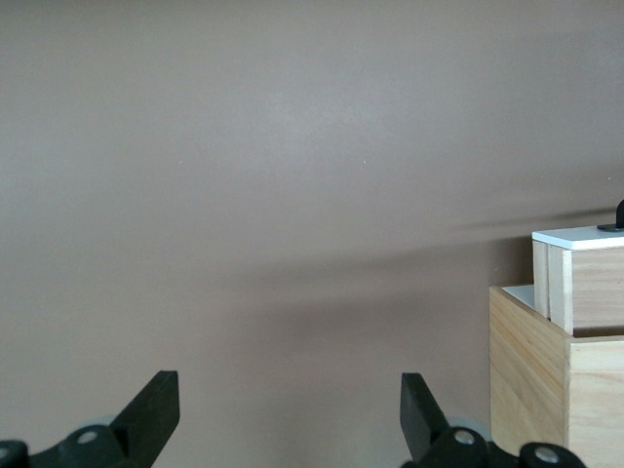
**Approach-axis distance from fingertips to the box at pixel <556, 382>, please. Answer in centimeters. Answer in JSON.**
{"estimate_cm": 22.6}

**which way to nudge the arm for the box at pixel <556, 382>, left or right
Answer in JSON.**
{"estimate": "right"}

